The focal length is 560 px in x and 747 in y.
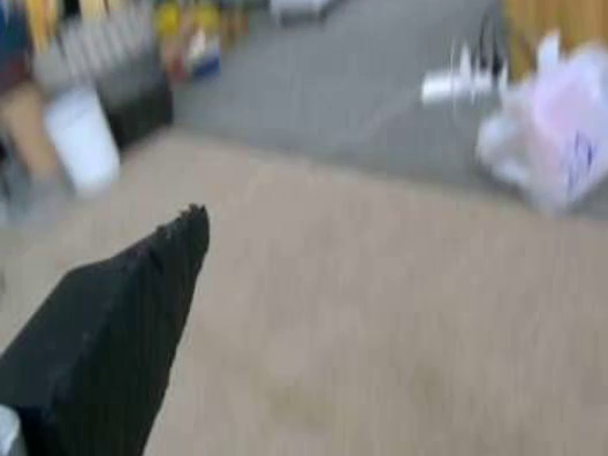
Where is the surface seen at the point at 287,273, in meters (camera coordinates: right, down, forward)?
(-0.036, 0.080, 1.344)

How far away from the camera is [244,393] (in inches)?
43.43

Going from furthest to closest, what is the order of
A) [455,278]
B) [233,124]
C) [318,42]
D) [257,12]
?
[257,12]
[318,42]
[233,124]
[455,278]

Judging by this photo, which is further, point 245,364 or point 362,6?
point 362,6

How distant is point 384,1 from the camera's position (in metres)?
2.715

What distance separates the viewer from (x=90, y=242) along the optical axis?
6.164 feet

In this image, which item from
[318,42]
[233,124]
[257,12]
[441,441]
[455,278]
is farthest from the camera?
[257,12]

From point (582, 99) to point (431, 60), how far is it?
0.900 m

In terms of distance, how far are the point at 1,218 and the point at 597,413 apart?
2.254 meters

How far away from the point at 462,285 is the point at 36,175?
193.8 cm

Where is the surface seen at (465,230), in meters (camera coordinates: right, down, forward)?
(0.354, 0.004, 1.199)

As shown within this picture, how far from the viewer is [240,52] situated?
2940 millimetres

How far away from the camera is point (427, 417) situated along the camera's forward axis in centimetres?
89.4

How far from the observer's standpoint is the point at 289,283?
1309 millimetres

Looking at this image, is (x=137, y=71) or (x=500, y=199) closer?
(x=500, y=199)

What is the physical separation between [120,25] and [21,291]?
0.908 metres

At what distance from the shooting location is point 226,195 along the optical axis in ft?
5.860

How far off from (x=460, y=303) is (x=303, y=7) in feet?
6.727

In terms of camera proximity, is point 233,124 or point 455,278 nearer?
point 455,278

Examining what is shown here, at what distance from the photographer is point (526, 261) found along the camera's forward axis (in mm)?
1060

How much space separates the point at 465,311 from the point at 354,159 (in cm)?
68.8

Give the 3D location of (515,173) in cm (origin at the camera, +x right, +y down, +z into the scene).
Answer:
(47.0, -9.2, 120.5)

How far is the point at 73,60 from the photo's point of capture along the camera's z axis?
2.299 m
